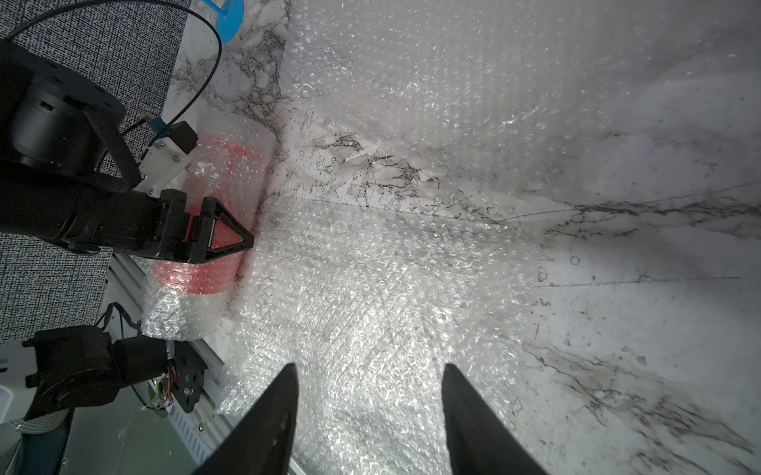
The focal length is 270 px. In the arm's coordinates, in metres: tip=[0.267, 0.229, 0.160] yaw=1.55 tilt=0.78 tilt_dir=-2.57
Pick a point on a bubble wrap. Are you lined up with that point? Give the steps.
Bubble wrap: at (376, 294)
Spot straight below the gripper: (457, 322)
Gap right in the picture ≈ -0.077 m
Gap up in the picture ≈ 0.019 m
Picture right, in the arm's axes = (cos(yaw), sin(yaw)) = (cos(1.55), sin(1.55)) = (0.021, 1.000)
Picture up, in the arm's axes = (-sin(yaw), cos(yaw)) = (-1.000, 0.021)
Move = gap right × picture right + gap up × picture up = -0.077 × (0.021, 1.000) + 0.019 × (-1.000, 0.021) = (-0.021, -0.077) m
Target = tip + move = (0.267, 0.229) + (-0.021, -0.077) = (0.246, 0.152) m
Distance to move = √((-0.021)² + (-0.077)²) = 0.080 m
Lined up (within 0.02 m)? 0.080 ≥ 0.02, so no
